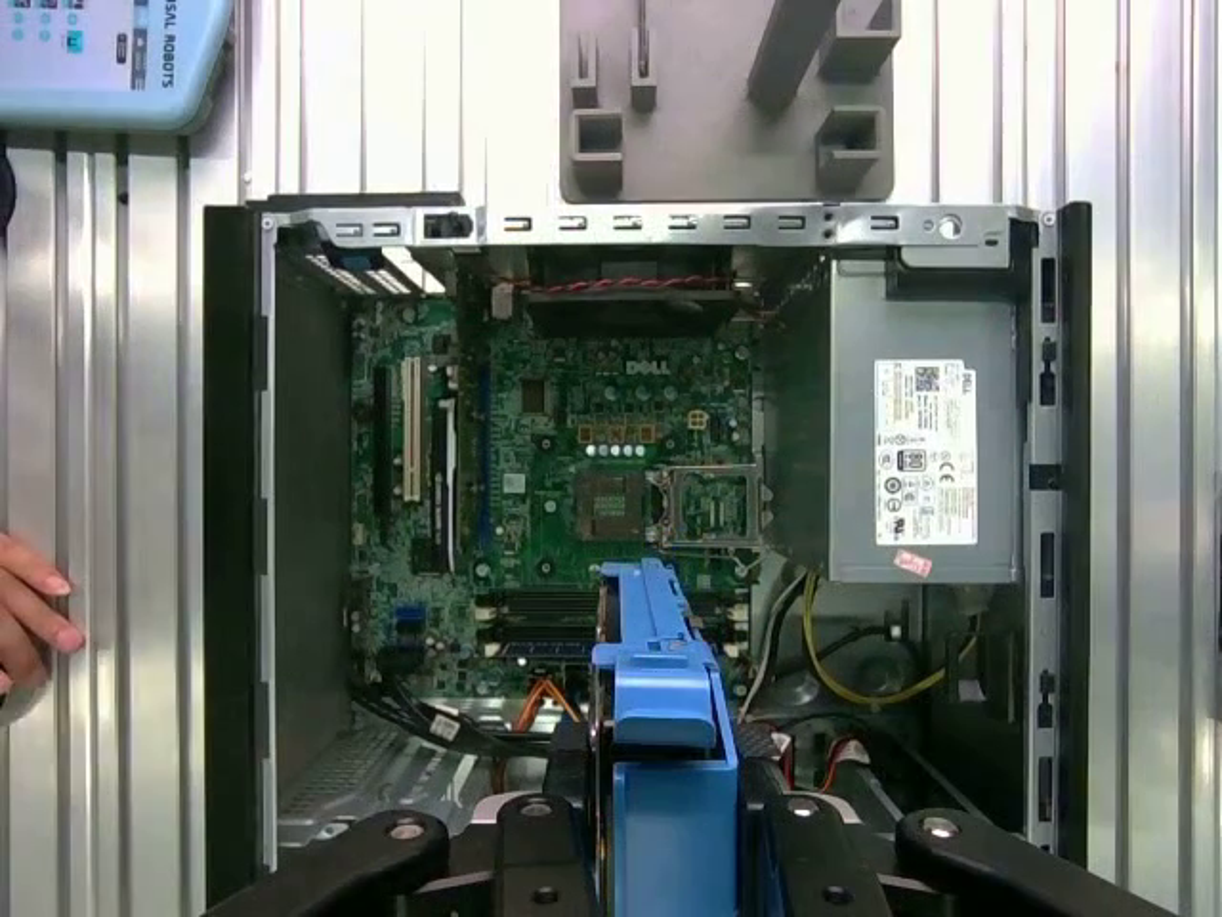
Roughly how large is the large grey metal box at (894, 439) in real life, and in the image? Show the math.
Physical size ≈ 13.1 cm
Edge pixels: (894, 262), (894, 579)
Apparent size = 579 - 262 = 317 px
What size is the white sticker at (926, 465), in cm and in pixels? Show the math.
Physical size ≈ 7.7 cm
Edge pixels: (926, 360), (926, 543)
Apparent size = 543 - 360 = 183 px
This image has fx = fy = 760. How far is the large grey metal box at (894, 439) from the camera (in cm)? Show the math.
Distance = focal length × physical size / apparent size = 760 × 13.1 / 317 = 31.4 cm
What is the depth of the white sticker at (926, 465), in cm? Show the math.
Distance = focal length × physical size / apparent size = 760 × 7.7 / 183 = 32.0 cm
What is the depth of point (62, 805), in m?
0.49
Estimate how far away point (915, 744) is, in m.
0.44
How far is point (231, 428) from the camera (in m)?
0.31
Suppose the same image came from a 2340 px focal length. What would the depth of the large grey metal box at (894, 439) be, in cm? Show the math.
Distance = focal length × physical size / apparent size = 2340 × 13.1 / 317 = 96.7 cm
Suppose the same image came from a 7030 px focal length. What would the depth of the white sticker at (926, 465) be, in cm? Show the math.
Distance = focal length × physical size / apparent size = 7030 × 7.7 / 183 = 295.8 cm
